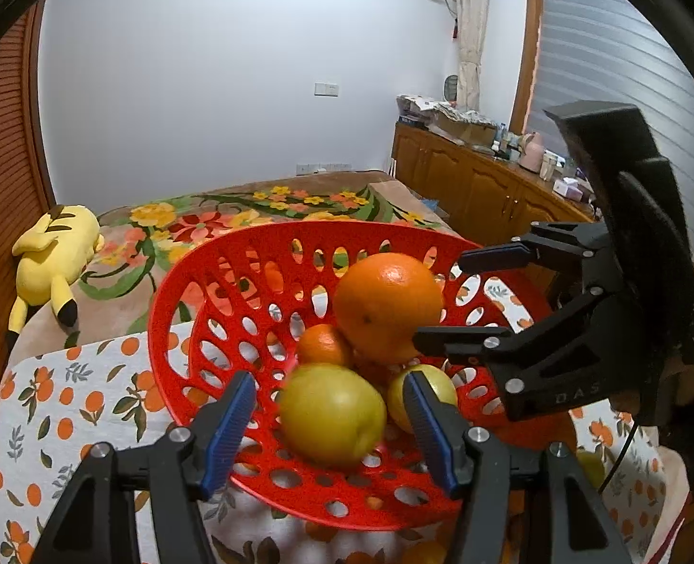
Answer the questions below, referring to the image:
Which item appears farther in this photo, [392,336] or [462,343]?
[392,336]

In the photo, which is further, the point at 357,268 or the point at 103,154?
the point at 103,154

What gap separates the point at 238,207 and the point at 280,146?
39.96 inches

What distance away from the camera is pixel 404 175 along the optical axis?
2.137 metres

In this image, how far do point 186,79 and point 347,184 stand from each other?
1234 mm

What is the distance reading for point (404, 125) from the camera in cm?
197.8

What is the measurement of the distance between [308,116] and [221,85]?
25.31 inches

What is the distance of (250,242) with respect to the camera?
8.59 inches

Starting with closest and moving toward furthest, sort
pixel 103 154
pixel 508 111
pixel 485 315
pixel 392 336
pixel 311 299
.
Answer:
1. pixel 392 336
2. pixel 485 315
3. pixel 311 299
4. pixel 103 154
5. pixel 508 111

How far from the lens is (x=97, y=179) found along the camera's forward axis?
1.327 meters

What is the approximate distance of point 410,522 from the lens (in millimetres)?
79

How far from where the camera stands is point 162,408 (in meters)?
0.180

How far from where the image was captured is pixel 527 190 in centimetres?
122.4

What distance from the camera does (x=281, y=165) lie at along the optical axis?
194.0cm

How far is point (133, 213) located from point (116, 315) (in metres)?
0.609

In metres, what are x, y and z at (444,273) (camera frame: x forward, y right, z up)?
(0.251, 0.086, 0.008)

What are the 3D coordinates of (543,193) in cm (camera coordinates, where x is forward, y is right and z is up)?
(114.1, 94.8, 43.8)
